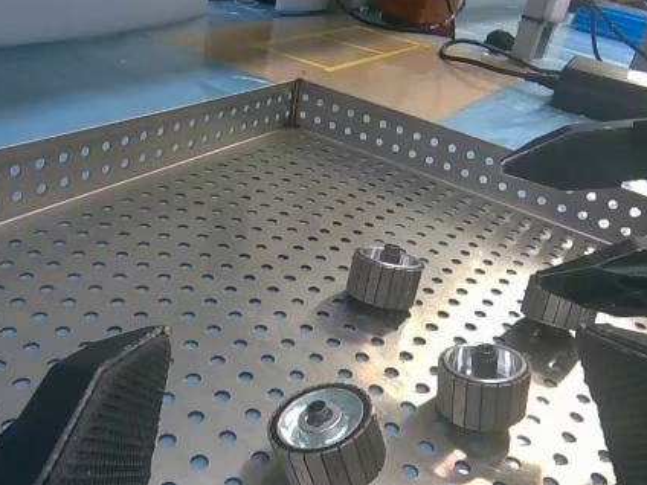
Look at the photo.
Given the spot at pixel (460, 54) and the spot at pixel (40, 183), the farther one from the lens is the spot at pixel (460, 54).
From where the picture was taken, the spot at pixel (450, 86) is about 72.4 cm away.
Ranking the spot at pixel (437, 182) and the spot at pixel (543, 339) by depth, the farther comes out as the spot at pixel (437, 182).
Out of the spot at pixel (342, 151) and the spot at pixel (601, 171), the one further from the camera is the spot at pixel (342, 151).
